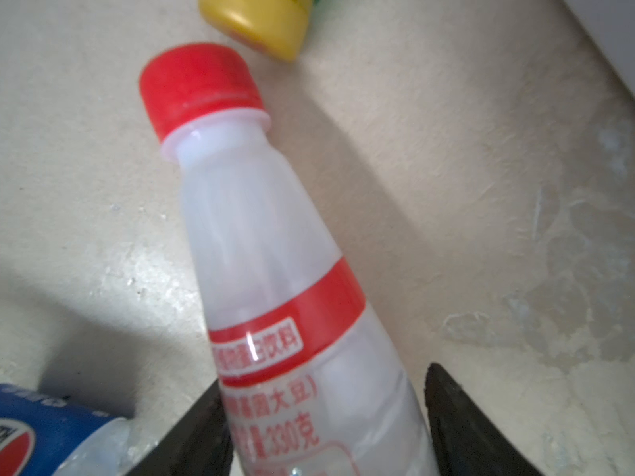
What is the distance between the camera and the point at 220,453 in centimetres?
7.1

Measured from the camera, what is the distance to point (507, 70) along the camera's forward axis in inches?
3.66

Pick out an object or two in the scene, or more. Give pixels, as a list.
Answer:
- red-capped white bottle [270,247]

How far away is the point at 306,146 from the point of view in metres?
0.099

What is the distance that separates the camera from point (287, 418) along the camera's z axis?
6.1 cm

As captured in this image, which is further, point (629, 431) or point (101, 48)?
point (629, 431)

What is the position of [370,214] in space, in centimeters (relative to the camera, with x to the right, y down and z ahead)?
(2.1, -0.8, 10.3)

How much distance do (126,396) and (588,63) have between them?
216 mm

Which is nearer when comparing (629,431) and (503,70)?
(503,70)

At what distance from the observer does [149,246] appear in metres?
0.105

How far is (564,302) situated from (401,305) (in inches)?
2.80

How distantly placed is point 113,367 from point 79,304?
1.06 inches

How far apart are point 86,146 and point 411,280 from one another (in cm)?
12.8

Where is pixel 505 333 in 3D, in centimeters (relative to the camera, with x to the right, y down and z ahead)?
(8.1, 3.8, 11.1)

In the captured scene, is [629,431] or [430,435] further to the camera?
[629,431]

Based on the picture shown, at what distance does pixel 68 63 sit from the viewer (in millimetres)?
95

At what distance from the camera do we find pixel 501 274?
10.6 centimetres

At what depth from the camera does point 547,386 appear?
0.115 meters
